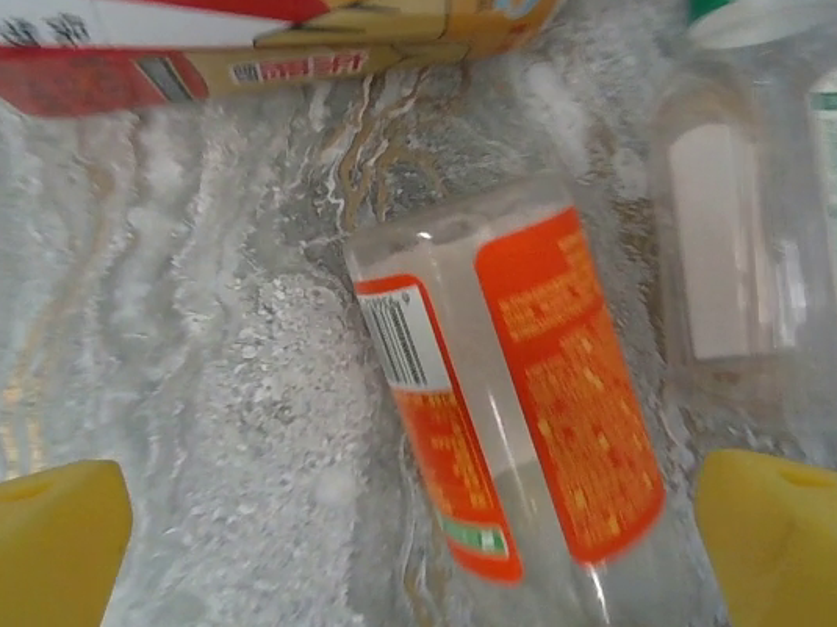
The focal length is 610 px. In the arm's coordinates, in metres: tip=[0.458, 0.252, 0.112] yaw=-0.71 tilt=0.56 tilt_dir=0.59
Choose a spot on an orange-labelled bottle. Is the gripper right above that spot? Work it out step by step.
Orange-labelled bottle: at (528, 394)
Going straight down, the gripper lands at: (360, 400)
Offset right in the picture ≈ 0.030 m
Offset up in the picture ≈ 0.008 m
Picture right, in the arm's axes = (cos(yaw), sin(yaw)) = (cos(-0.71), sin(-0.71)) = (0.758, -0.652)
Picture up, in the arm's axes = (-sin(yaw), cos(yaw)) = (0.652, 0.758)
Move = offset right * picture right + offset up * picture up = 0.030 * (0.758, -0.652) + 0.008 * (0.652, 0.758) = (0.028, -0.013) m
New position = tip + move = (0.458, 0.252) + (0.028, -0.013) = (0.486, 0.239) m
Length of the move = sqrt(0.028^2 + (-0.013)^2) = 0.031 m
Lined up (within 0.02 m)? 0.031 >= 0.02, so no
